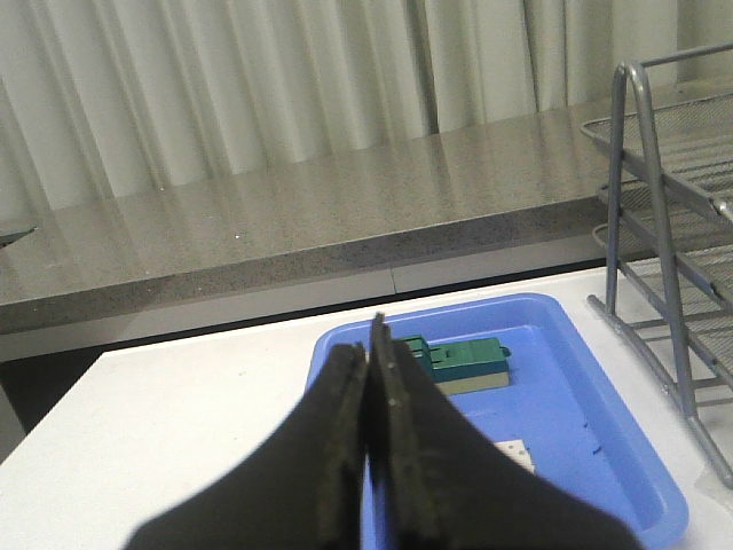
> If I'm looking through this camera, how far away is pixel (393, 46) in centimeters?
113.6 centimeters
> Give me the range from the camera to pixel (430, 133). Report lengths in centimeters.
121.2 centimeters
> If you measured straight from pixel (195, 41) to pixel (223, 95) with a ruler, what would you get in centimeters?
11.5 centimeters
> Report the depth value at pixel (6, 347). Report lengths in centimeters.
78.4 centimeters
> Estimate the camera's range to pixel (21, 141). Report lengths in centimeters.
129.7 centimeters
